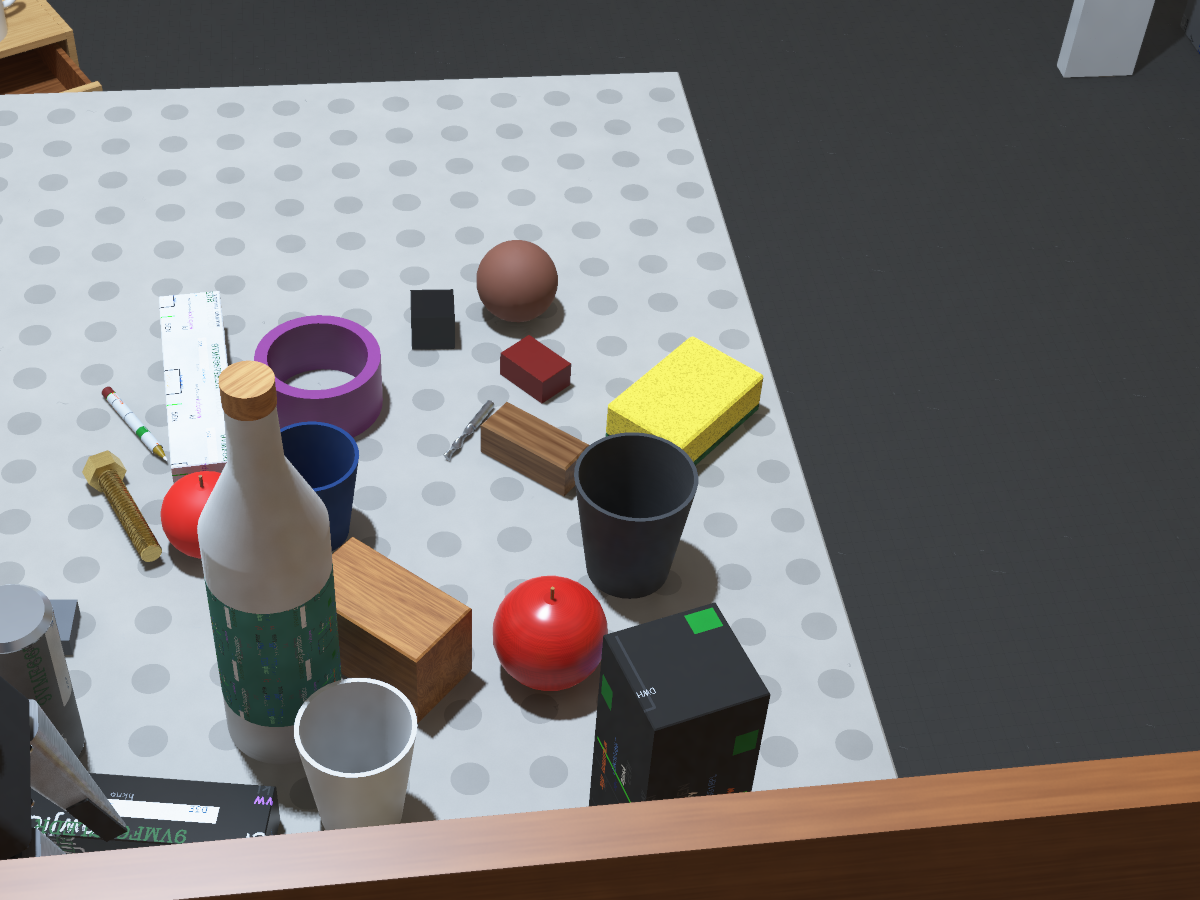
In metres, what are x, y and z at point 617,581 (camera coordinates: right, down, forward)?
(0.012, 0.092, 1.246)

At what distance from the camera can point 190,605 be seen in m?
1.236

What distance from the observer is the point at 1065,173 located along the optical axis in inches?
119.70

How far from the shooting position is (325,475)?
128.6 cm

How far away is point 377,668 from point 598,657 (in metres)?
0.145

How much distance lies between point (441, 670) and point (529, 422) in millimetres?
244

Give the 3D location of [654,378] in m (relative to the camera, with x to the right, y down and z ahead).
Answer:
(0.042, -0.055, 1.372)

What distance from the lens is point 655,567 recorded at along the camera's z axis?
123.8 cm

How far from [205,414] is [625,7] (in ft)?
7.251

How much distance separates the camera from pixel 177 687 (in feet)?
3.889

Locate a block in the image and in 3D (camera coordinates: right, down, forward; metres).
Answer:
(399,627), at (-0.129, 0.114, 1.147)

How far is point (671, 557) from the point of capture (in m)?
1.247

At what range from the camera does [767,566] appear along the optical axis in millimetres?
1290

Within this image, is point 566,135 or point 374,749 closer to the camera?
point 374,749

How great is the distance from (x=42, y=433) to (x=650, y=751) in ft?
2.004

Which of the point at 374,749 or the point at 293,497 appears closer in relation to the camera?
the point at 293,497

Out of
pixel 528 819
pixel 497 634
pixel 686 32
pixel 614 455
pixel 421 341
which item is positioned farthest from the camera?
pixel 686 32

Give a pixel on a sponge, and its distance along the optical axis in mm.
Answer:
(689, 399), 1358 mm

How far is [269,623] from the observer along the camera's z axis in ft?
3.436
